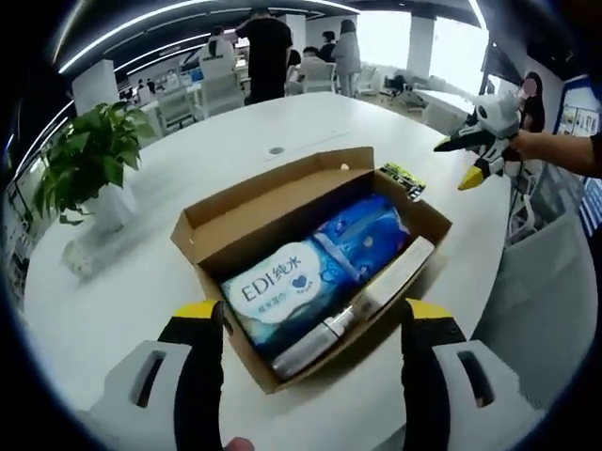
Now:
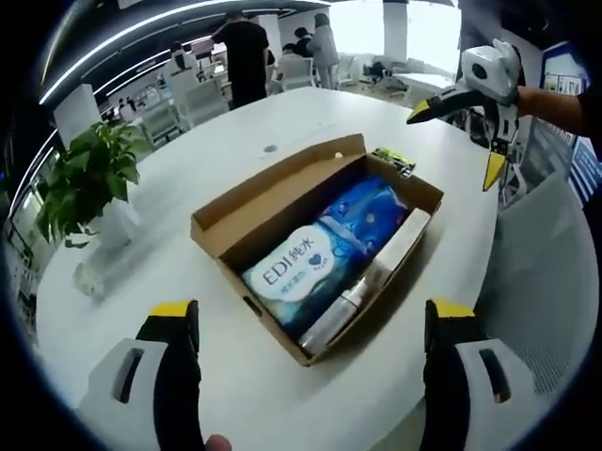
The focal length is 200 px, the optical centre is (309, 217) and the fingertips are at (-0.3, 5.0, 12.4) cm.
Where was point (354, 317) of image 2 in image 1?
[333, 348]
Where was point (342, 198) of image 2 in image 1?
[341, 215]
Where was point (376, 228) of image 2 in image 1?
[373, 253]
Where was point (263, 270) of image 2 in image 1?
[243, 284]
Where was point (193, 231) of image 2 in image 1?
[175, 232]
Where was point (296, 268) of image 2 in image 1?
[278, 288]
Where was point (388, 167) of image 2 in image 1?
[396, 187]
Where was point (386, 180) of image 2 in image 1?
[391, 201]
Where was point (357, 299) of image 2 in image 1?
[340, 328]
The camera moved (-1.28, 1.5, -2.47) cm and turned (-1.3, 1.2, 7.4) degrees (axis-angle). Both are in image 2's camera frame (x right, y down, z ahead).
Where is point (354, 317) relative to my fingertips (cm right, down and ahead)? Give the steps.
Match in image 1: (333, 348)
Lens distortion: too large to triangulate
Estimated depth: about 21.9 cm
Right of the camera: about 5.5 cm
Down from the camera: about 12.2 cm
From the fingertips = (right, down, depth) - fingertips = (5.5, 12.2, 21.9) - (-0.3, 5.0, 12.4) = (5.8, 7.2, 9.5) cm
Between the fingers? no
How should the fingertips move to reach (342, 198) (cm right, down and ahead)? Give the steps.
Match in image 1: (341, 215)
Lens distortion: small
Corrected for the turn = (341, 215) rotated by (1.3, -1.2, -7.4) degrees = (336, 207)
Shift in y = 207 - 198 = 9 px, too small to triangulate
Estimated depth: about 30.8 cm
Right of the camera = (x - centre x) * depth / focal length = (342 - 309) * 30.8 / 200 = 5.1 cm
Down from the camera = (y - centre y) * depth / focal length = (198 - 217) * 30.8 / 200 = -2.9 cm
From the fingertips = (right, down, depth) - fingertips = (5.1, -2.9, 30.8) - (-0.3, 5.0, 12.4) = (5.4, -7.9, 18.4) cm
Between the fingers? no
